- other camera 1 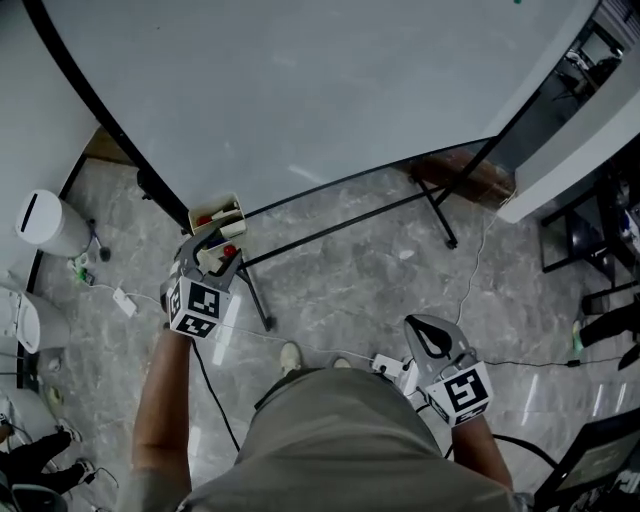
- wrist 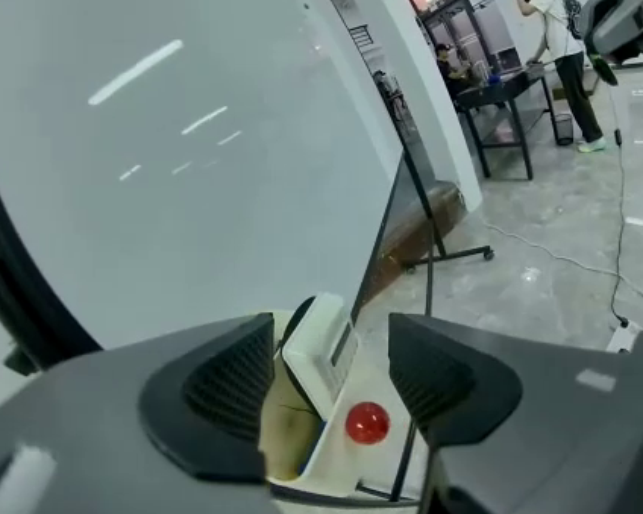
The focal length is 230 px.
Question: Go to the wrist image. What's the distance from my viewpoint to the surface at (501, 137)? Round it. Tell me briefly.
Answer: 67 in from the camera.

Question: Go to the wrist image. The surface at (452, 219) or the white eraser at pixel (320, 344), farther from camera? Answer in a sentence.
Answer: The surface at (452, 219) is the more distant one.

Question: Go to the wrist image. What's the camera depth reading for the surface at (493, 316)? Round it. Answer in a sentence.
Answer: I'd estimate 42 in.

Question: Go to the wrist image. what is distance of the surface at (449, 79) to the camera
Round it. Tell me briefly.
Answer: Depth: 100 in.

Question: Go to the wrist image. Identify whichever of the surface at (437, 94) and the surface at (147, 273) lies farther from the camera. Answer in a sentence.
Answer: The surface at (437, 94) is farther.

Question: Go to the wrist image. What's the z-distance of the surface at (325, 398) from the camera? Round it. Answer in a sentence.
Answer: It's 6 in away.

